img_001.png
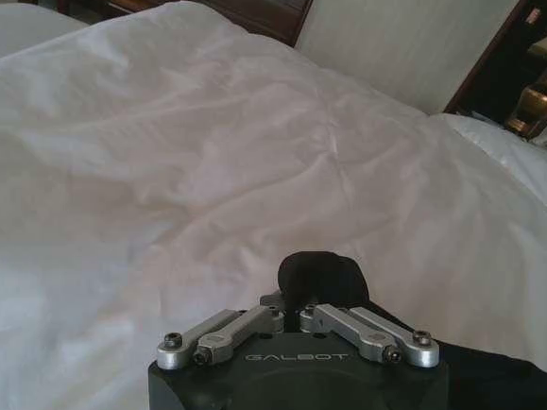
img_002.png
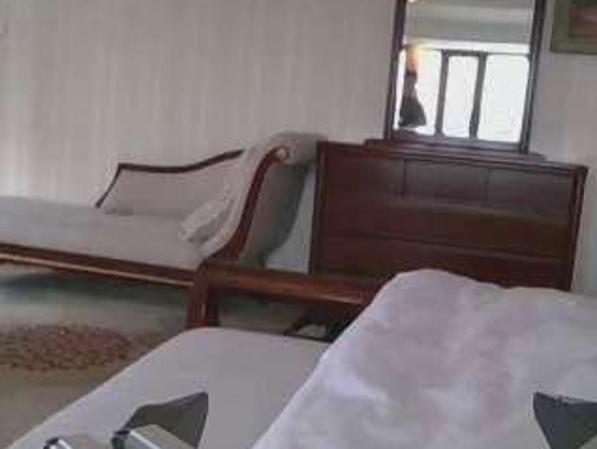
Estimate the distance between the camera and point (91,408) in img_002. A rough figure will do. 1.3 m.
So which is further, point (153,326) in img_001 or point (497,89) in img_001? Point (497,89) in img_001.
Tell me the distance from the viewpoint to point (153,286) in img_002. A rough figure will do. 3.9 m.
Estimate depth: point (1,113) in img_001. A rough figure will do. 0.3 m.
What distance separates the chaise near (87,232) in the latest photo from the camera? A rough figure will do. 3.4 m.
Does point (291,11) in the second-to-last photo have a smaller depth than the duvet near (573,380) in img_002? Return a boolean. False
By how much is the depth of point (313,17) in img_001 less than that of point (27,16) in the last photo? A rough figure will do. 1.0 m.
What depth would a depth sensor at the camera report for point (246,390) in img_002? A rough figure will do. 1.4 m.
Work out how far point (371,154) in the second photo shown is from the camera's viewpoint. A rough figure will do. 3.3 m.
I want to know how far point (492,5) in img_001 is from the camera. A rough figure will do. 3.1 m.
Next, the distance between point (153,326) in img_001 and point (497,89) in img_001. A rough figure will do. 3.7 m.
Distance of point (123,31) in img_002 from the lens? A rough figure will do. 4.0 m.
